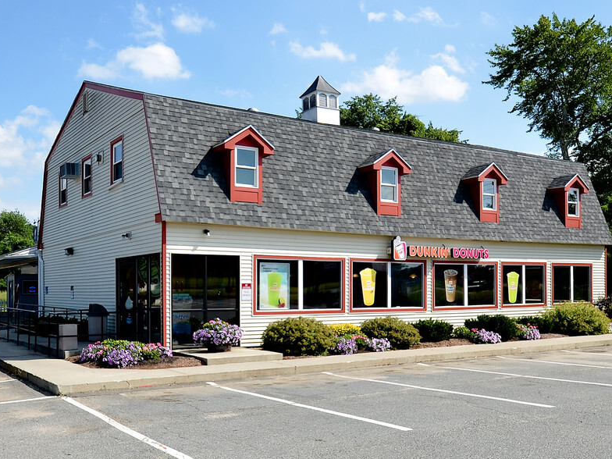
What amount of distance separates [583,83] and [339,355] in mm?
33891

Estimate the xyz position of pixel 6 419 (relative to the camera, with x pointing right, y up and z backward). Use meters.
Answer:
(-4.50, -2.86, -9.56)

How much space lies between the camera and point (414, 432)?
849cm

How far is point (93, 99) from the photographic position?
74.3 feet

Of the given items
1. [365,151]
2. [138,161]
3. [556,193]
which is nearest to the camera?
[138,161]

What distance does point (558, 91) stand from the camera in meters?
44.4

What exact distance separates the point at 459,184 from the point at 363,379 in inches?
472

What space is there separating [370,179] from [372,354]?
628 cm

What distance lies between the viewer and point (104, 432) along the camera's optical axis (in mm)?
8621

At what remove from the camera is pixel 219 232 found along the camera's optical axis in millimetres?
17667

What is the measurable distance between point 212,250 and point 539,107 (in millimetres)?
35713

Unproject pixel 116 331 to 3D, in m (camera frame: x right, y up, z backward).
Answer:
(-5.88, -3.16, -19.74)

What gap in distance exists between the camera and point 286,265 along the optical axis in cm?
1913

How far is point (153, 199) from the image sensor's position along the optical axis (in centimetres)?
1735

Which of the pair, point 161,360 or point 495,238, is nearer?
point 161,360

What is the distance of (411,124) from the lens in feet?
158

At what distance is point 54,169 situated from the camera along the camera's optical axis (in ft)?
86.9

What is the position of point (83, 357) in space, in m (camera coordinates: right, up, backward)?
(-5.37, -3.08, -15.36)

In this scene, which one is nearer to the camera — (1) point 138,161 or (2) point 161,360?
(2) point 161,360

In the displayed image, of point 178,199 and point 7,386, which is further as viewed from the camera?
point 178,199

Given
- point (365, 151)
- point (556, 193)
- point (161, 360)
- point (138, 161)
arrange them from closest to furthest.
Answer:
point (161, 360)
point (138, 161)
point (365, 151)
point (556, 193)

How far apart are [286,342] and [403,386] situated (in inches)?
197

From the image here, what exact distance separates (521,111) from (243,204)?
3435 cm
